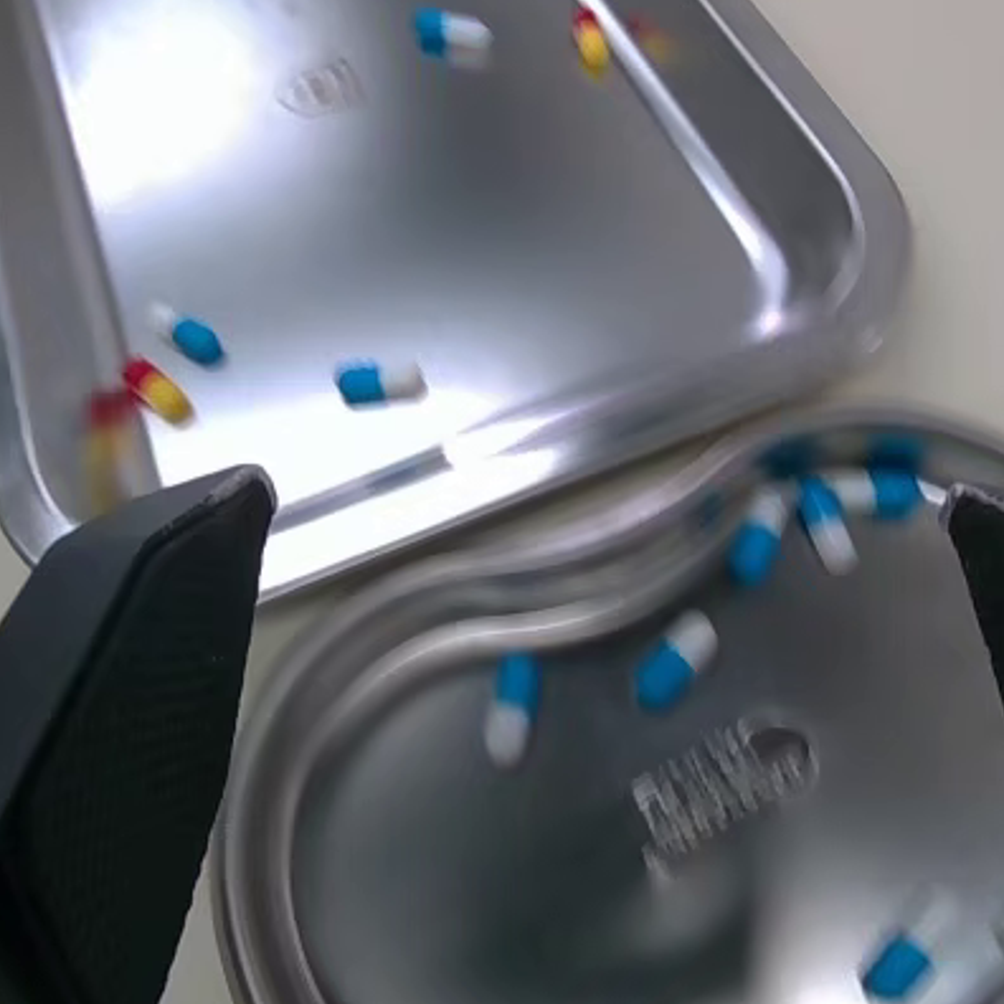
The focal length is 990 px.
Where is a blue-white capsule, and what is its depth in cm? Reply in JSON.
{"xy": [366, 384], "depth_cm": 23.6}
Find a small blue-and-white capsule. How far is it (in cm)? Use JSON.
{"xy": [685, 650], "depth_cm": 19.9}
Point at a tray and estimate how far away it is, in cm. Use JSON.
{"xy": [191, 110], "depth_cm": 28.7}
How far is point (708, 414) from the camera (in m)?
0.205
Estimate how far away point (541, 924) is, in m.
0.179
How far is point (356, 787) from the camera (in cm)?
18.5
